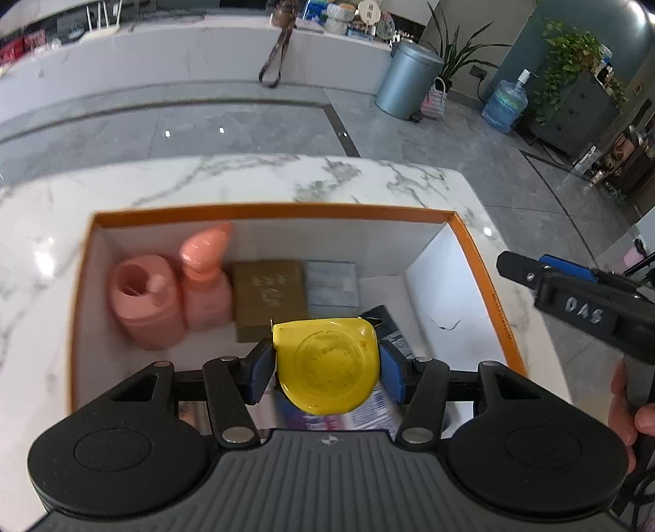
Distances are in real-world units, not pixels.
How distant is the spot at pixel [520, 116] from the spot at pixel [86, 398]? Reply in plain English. The distance is about 2910 millimetres.
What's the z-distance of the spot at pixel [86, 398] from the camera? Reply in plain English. 118 millimetres.
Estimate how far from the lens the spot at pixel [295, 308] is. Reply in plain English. The camera is 241 millimetres from the spot at pixel [295, 308].
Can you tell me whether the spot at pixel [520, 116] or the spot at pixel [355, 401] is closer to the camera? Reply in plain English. The spot at pixel [355, 401] is closer to the camera.
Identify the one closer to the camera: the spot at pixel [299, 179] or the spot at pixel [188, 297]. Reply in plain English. Should be the spot at pixel [188, 297].
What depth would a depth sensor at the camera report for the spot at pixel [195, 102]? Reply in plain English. That's 1063 millimetres.
